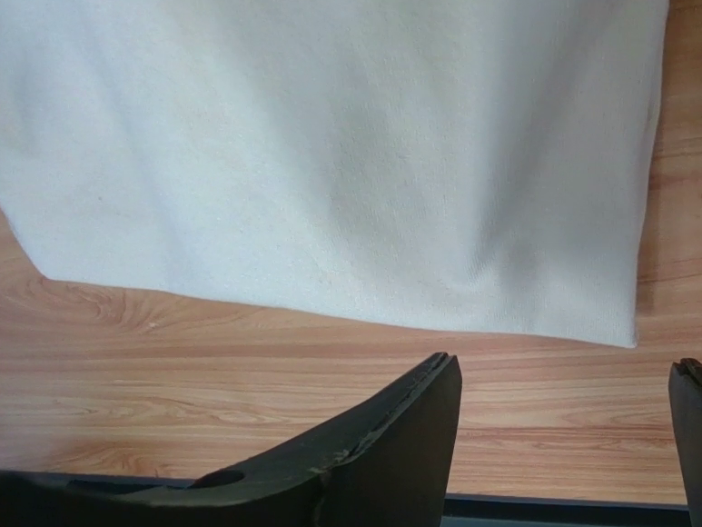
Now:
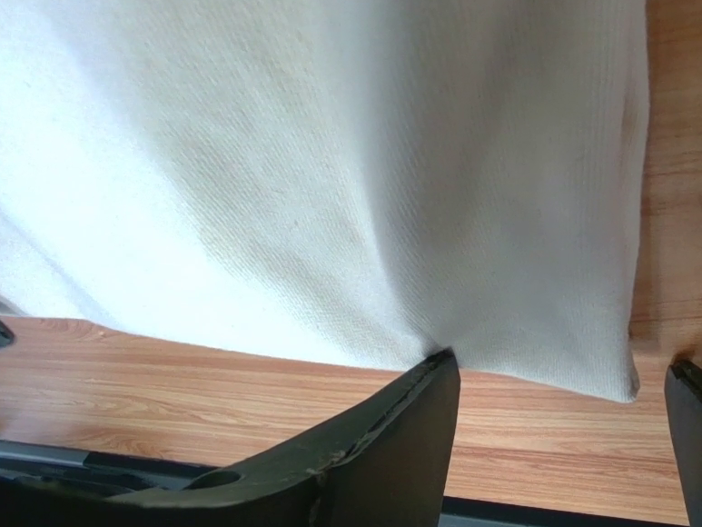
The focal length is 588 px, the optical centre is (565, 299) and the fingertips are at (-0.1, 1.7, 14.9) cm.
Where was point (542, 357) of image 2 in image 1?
[566, 313]
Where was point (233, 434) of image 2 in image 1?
[246, 436]
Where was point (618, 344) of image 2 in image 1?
[627, 300]
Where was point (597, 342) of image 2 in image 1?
[610, 299]
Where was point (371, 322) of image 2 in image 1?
[434, 277]
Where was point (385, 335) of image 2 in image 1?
[443, 290]
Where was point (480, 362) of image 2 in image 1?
[516, 319]
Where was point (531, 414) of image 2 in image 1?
[542, 385]
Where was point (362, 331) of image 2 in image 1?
[424, 287]
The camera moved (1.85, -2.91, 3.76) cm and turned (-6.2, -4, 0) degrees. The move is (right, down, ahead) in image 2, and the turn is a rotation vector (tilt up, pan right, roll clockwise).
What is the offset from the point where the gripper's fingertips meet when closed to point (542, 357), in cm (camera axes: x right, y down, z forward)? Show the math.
Same point in image 1: (566, 313)
Lens distortion: small
Corrected for the turn = (566, 313) rotated by (6.2, 4, 0) degrees = (607, 249)
Shift in y = 249 − 357 = -108 px
Pixels from centre = 249 − 299 = -50 px
Depth = (focal length × move down − pixels from centre × move ahead) / shift = (588 × (-2.91) − (-50) × 3.76) / (-108) = (-1711.08 − (-188)) / (-108) = -1523.08 / (-108) = 14.1 cm
Right of the camera = (x − centre x) × depth / focal length = (542 − 565) × 14.1 / 588 = -0.6 cm
Down from the camera = (y − centre y) × depth / focal length = (357 − 299) × 14.1 / 588 = 1.4 cm
From the fingertips = (right, down, depth) − fingertips = (-0.6, 1.4, 14.1) − (-0.1, 1.7, 14.9) = (-0.5, -0.3, -0.8) cm
Would the fingertips close on that exact spot? yes
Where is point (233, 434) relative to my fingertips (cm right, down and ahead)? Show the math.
Same point in image 1: (246, 436)
Lens distortion: small
Corrected for the turn = (246, 436) rotated by (6.2, 4, 0) degrees = (303, 367)
Shift in x = 303 − 233 = 70 px
Pixels from centre = 303 − 565 = -262 px
Depth = (focal length × move right − pixels from centre × move ahead) / shift = (588 × 1.85 − (-262) × 3.76) / 70 = (1087.8 − (-985.12)) / 70 = 2072.92 / 70 = 29.6 cm
Right of the camera ≈ -16.8 cm
Down from the camera ≈ 6.9 cm
From the fingertips = (right, down, depth) − fingertips = (-16.8, 6.9, 29.6) − (-0.1, 1.7, 14.9) = (-16.7, 5.2, 14.7) cm
Would the fingertips close on that exact spot? no
